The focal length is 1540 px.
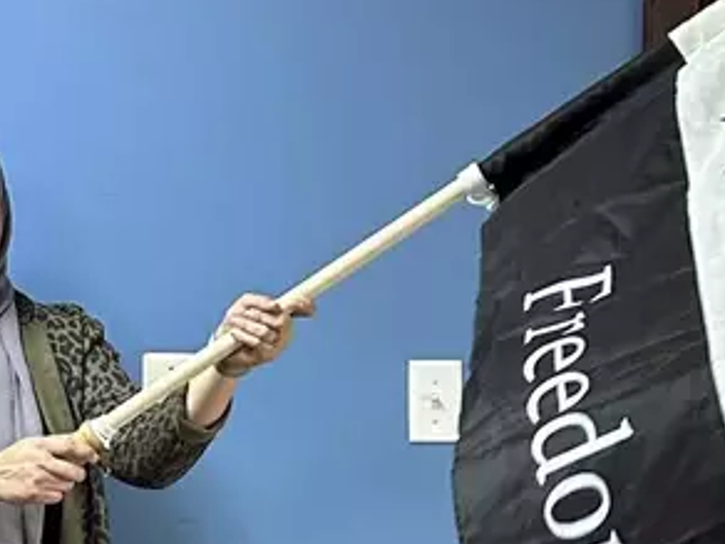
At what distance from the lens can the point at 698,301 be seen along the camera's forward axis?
109cm

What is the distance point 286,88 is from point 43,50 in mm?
307

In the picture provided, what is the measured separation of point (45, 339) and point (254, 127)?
0.38 m

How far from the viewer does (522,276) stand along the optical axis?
1.18m

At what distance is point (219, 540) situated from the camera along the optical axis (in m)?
2.02

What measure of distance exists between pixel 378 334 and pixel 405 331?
0.11 feet

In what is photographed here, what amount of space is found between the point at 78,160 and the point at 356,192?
35 centimetres

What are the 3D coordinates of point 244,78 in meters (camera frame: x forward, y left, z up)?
(1.90, 0.15, 0.24)

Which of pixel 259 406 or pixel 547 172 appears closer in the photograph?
pixel 547 172

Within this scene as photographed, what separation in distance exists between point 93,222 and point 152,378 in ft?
0.70

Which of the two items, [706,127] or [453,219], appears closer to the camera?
[706,127]

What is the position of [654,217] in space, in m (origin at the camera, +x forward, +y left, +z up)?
(1.14, -0.22, 0.04)

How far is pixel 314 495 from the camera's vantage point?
1999 millimetres

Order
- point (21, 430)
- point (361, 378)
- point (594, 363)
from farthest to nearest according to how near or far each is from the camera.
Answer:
point (361, 378)
point (21, 430)
point (594, 363)

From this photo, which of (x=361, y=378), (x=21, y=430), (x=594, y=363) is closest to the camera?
(x=594, y=363)

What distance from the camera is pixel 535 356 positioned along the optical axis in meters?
1.14

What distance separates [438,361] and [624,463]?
90 centimetres

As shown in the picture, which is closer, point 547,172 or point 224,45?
point 547,172

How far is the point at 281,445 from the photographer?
199 centimetres

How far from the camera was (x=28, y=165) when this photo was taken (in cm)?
193

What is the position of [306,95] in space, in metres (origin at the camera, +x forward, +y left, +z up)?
(1.90, 0.07, 0.22)

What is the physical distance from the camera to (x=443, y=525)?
1998 mm

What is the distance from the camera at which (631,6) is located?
6.10 ft
